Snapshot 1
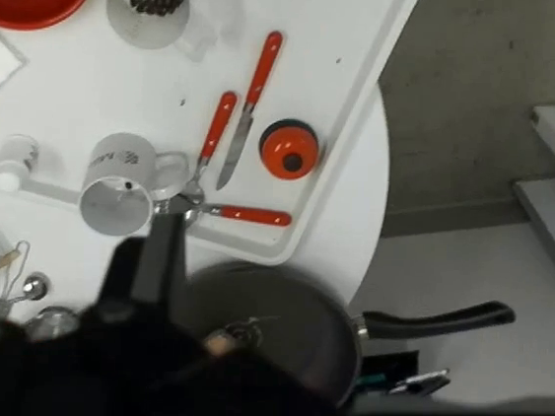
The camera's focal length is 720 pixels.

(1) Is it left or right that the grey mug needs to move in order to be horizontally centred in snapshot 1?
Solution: right
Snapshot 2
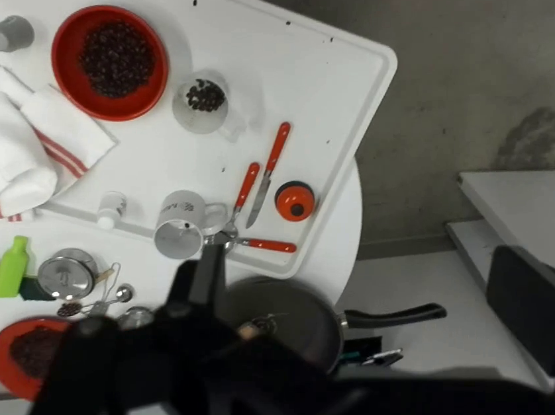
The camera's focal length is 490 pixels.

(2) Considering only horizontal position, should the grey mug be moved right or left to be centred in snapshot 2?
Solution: right
